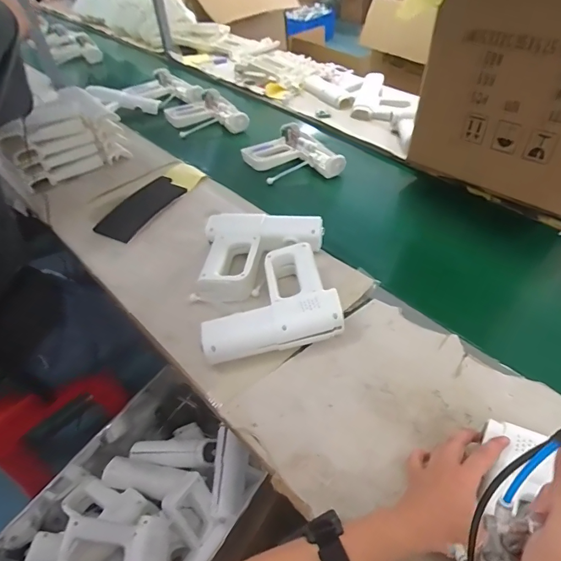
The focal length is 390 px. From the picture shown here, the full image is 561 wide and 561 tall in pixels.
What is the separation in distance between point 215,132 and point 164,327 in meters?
0.792

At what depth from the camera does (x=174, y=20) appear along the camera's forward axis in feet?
5.631

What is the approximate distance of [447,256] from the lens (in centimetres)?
102.4

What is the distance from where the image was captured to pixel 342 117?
46.61 inches

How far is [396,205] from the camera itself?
3.328ft

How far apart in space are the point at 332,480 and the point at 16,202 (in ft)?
3.223

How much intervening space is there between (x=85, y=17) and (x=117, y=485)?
8.025 feet

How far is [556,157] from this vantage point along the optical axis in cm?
68.6

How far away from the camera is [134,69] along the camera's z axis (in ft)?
7.839

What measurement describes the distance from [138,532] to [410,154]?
0.971m

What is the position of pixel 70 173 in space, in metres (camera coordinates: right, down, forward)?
(-0.508, -0.255, 1.025)

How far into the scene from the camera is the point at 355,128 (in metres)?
1.136

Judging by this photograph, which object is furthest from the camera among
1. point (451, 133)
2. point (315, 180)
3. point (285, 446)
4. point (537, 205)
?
point (315, 180)

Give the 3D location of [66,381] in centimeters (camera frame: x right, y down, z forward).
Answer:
(-47.6, 23.2, 88.5)

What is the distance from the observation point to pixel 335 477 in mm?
446

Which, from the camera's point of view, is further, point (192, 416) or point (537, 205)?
point (192, 416)

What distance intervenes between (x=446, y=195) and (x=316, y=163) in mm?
335

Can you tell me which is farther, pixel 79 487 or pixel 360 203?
pixel 360 203

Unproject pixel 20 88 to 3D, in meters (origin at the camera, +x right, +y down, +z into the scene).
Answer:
(-0.490, -0.357, 0.822)

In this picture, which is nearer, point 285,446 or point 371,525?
point 371,525

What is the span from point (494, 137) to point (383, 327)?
1.472 feet

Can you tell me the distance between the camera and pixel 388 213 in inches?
40.51

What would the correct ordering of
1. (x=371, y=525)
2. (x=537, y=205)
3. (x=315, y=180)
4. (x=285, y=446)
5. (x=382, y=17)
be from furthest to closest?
1. (x=382, y=17)
2. (x=315, y=180)
3. (x=537, y=205)
4. (x=285, y=446)
5. (x=371, y=525)
